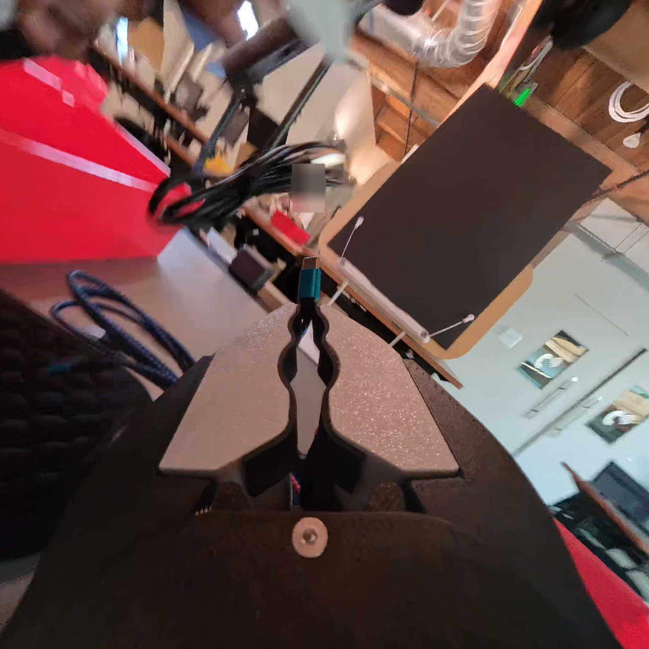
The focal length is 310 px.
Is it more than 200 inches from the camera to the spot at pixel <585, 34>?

no

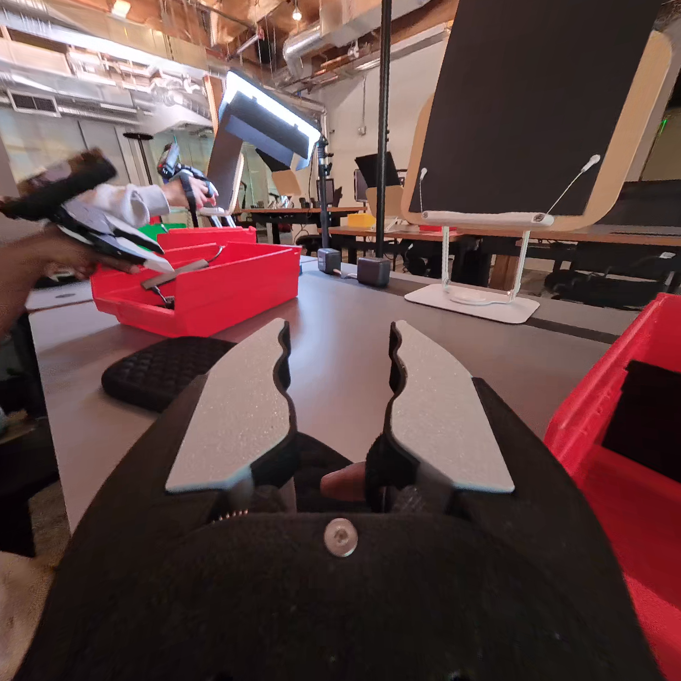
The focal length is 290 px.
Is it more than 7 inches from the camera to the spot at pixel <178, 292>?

yes

